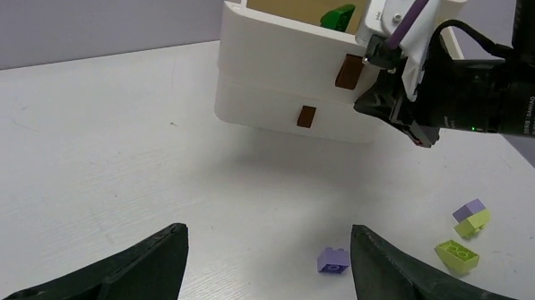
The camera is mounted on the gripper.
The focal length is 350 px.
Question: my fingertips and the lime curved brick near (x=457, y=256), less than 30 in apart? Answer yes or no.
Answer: yes

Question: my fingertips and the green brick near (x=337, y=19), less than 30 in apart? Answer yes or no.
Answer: yes

